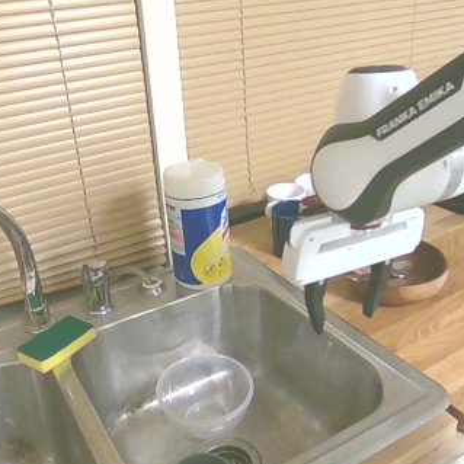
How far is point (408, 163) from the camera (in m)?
0.486
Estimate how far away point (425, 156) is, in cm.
47.3
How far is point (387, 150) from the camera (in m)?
0.499
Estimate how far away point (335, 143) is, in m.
0.546
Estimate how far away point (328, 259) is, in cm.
70.6
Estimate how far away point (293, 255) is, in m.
0.691
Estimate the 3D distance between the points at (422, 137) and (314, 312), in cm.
34.7
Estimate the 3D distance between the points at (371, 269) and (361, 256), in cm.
6.3
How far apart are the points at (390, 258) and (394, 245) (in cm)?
2.0
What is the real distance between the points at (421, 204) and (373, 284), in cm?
24.0
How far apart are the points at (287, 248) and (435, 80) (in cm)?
30.0
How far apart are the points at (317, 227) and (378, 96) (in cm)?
16.4
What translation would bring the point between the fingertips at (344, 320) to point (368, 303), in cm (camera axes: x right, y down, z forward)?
3.6, -2.3, 0.8
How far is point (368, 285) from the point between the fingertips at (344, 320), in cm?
5.9
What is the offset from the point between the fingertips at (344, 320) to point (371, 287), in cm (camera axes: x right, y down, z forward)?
3.7, -4.7, -0.4
